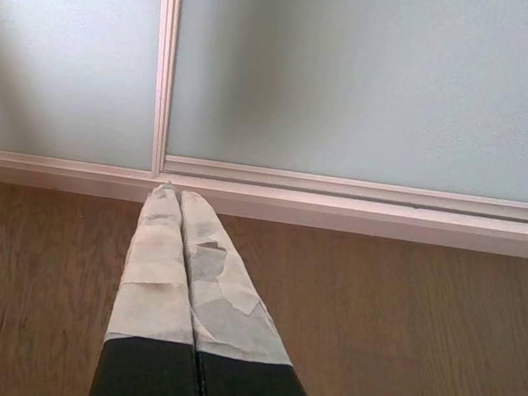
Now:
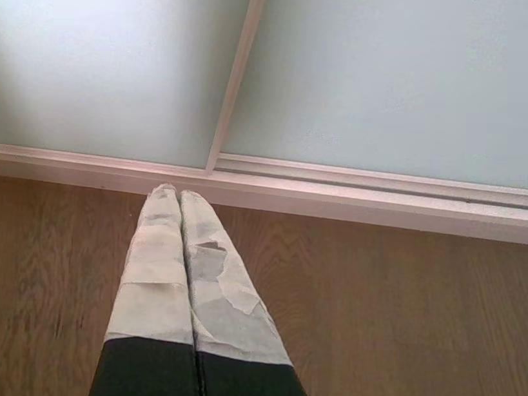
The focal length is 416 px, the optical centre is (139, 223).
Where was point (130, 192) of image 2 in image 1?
[82, 193]
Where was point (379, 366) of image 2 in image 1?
[321, 371]
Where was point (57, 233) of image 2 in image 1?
[7, 233]
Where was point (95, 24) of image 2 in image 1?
[19, 26]
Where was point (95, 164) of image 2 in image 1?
[44, 165]
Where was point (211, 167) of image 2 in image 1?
[157, 169]
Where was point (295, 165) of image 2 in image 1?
[239, 168]
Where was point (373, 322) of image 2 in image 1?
[318, 327]
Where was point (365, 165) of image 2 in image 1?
[308, 169]
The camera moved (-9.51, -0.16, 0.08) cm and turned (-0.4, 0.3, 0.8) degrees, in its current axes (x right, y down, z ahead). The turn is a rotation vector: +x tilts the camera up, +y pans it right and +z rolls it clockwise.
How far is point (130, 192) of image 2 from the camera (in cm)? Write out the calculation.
Same point in image 1: (82, 193)
Lens distortion: small
Without the rotation = (82, 193) rotated by (0.4, -0.3, -0.8) degrees = (79, 191)
Shift in x = 79 - 130 = -51 px
Pixels from centre = 79 - 139 = -60 px
Depth = (focal length * move right - pixels from centre * move ahead) / shift = (416 * (-9.51) - (-60) * 0.08) / (-51) = (-3956.16 - (-4.8)) / (-51) = -3951.36 / (-51) = 77.5 cm
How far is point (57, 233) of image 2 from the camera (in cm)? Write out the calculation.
Same point in image 1: (7, 233)
Lens distortion: small
Without the rotation = (7, 233) rotated by (0.4, -0.3, -0.8) degrees = (5, 232)
Shift in x = 5 - 57 = -52 px
Pixels from centre = 5 - 139 = -134 px
Depth = (focal length * move right - pixels from centre * move ahead) / shift = (416 * (-9.51) - (-134) * 0.08) / (-52) = (-3956.16 - (-10.72)) / (-52) = -3945.44 / (-52) = 75.9 cm
